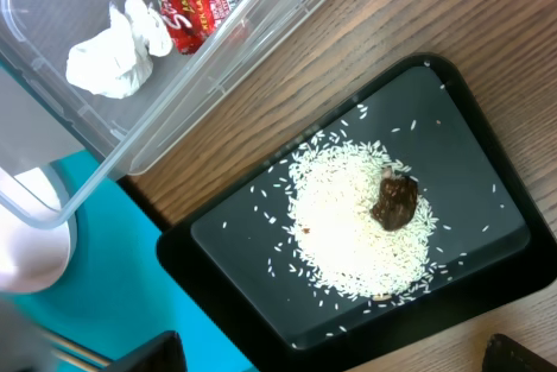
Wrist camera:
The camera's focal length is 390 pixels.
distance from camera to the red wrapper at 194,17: 0.252 m
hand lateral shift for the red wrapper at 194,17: 0.092 m to the left
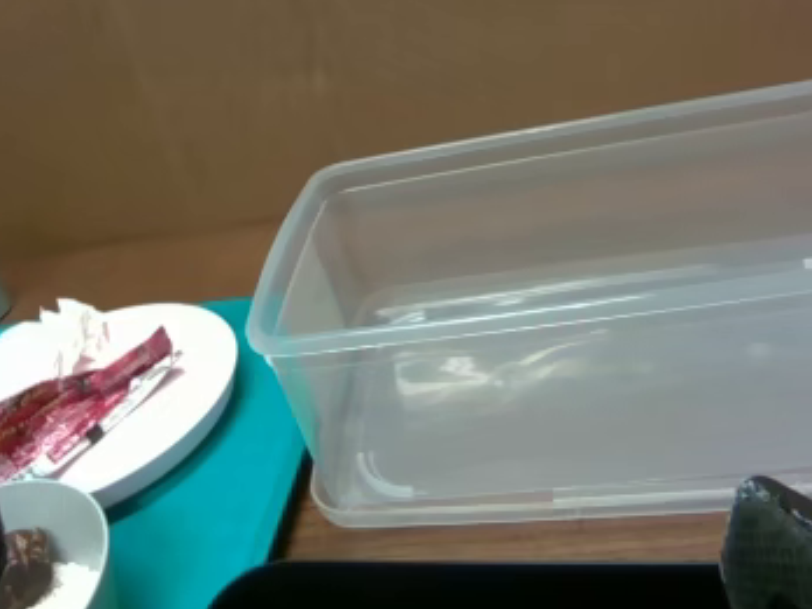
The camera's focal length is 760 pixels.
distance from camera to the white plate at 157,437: 0.403 m
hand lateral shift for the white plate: 0.109 m to the left
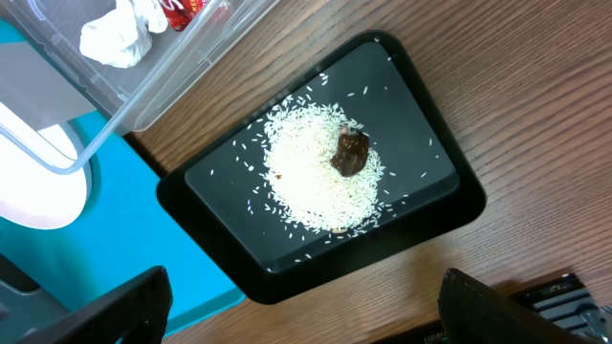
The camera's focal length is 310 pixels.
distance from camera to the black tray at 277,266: 0.382 m
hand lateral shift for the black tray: 0.033 m to the left
